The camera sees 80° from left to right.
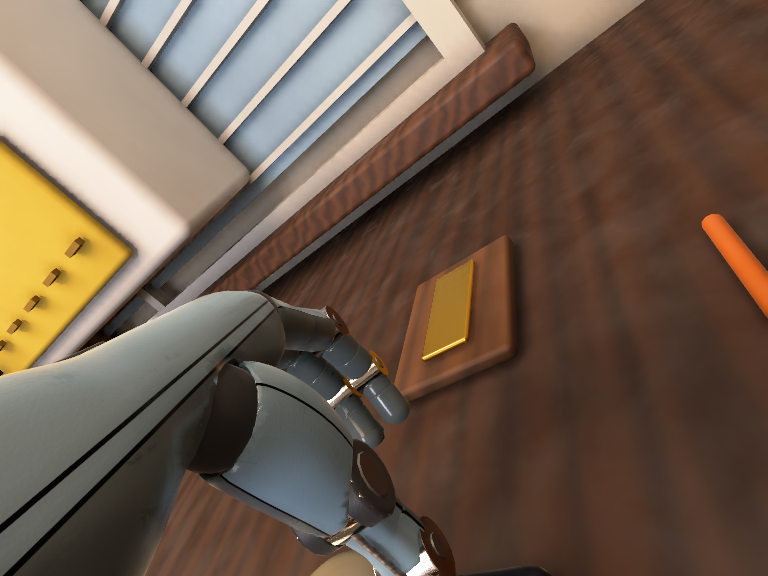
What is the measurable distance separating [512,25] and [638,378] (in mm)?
620

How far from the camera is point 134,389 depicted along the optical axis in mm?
75

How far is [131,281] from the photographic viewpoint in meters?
0.779

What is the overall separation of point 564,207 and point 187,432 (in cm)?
35.4

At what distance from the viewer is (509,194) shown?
469 mm

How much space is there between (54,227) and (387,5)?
1.984 feet

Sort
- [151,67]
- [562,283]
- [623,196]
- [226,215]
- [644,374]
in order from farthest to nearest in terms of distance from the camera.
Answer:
[226,215] > [151,67] > [623,196] > [562,283] > [644,374]

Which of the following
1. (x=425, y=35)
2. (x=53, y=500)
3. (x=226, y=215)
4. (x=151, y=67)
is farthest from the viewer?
(x=226, y=215)

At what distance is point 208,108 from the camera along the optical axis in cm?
82.4

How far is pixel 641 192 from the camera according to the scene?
315 millimetres

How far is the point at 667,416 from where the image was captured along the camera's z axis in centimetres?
19.1

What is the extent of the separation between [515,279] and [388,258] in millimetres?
265

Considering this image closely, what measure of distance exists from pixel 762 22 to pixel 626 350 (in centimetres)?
33.0

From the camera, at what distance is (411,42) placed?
2.283ft

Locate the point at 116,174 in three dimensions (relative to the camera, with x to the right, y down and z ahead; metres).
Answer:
(-0.382, -0.162, 0.655)

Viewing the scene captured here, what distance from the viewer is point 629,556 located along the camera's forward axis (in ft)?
0.539

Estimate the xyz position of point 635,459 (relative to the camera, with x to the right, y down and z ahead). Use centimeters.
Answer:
(10.3, 7.0, 18.8)

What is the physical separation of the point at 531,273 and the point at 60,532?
323 millimetres

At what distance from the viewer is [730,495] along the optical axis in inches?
6.16

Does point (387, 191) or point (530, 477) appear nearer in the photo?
point (530, 477)

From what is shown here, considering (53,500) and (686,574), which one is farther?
(686,574)

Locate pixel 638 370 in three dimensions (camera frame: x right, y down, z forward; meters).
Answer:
(0.120, 0.039, 0.216)

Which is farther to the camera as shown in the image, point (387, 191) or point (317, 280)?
point (387, 191)
